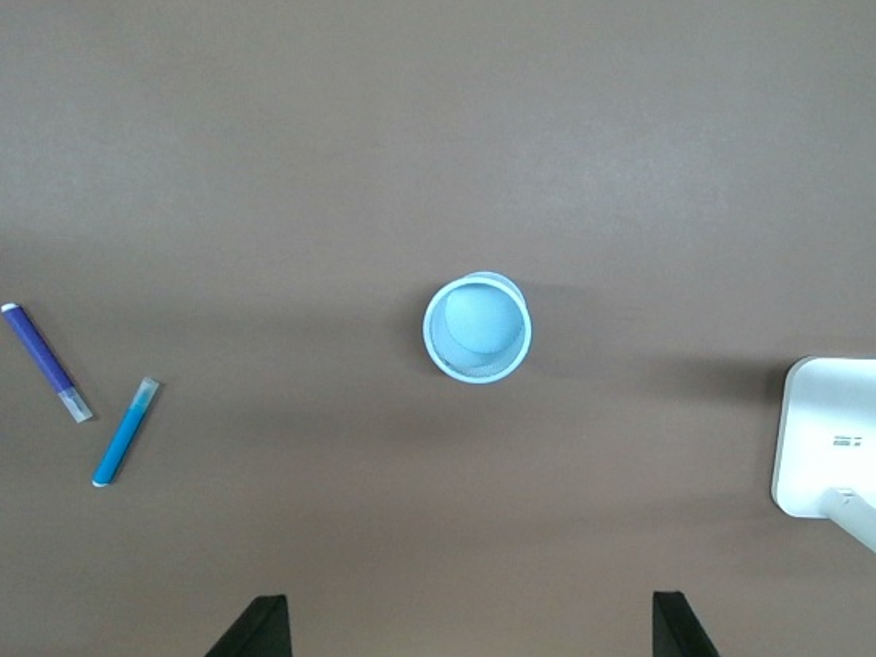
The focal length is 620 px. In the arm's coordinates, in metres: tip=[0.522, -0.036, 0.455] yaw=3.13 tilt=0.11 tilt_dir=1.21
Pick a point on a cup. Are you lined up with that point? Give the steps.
Cup: pixel (479, 325)
Where the gripper would land: (511, 353)
Error right in the image ~ -0.033 m
Error up in the image ~ 0.017 m
Image right, in the arm's axes = (cos(yaw), sin(yaw)) = (cos(3.13), sin(3.13)) = (-1.000, 0.012)
Image up, in the arm's axes = (-sin(yaw), cos(yaw)) = (-0.012, -1.000)
Move = error right * image right + error up * image up = -0.033 * (-1.000, 0.012) + 0.017 * (-0.012, -1.000) = (0.033, -0.017) m
Goal = tip + move = (0.522, -0.036) + (0.033, -0.017) = (0.555, -0.053) m
Length of the move = sqrt(0.033**2 + (-0.017)**2) = 0.037 m
Lined up (within 0.02 m)? 0.037 >= 0.02, so no
